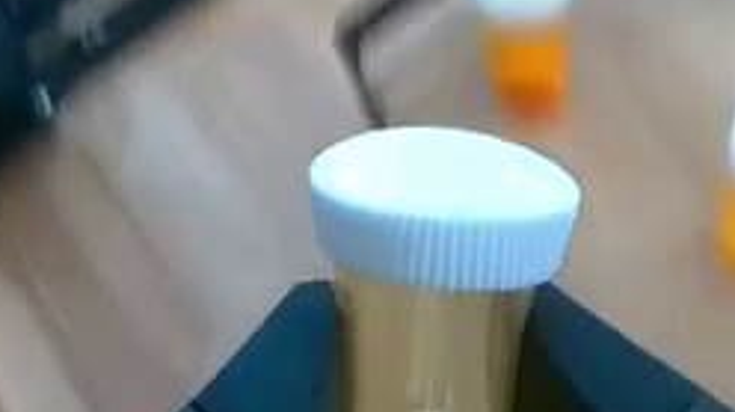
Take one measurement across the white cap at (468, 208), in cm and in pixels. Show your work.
True size ~ 2.5 cm
Opposite edges: (315, 208), (576, 208)
Apparent size = 576 - 315 = 261 px
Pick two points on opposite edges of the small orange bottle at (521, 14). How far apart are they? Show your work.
True size ~ 2.2 cm
Opposite edges: (481, 14), (567, 14)
Apparent size = 567 - 481 = 86 px
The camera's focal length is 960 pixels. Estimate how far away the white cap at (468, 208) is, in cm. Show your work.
Depth = focal length * true size / apparent size = 960 * 2.5 / 261 = 9.2 cm
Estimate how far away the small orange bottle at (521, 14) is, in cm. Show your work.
Depth = focal length * true size / apparent size = 960 * 2.2 / 86 = 24.6 cm
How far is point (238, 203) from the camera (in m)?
0.466
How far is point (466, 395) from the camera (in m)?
0.092
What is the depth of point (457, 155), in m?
0.102
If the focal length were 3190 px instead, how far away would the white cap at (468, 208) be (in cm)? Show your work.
Depth = focal length * true size / apparent size = 3190 * 2.5 / 261 = 30.6 cm
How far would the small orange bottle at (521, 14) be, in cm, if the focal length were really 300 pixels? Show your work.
Depth = focal length * true size / apparent size = 300 * 2.2 / 86 = 7.7 cm
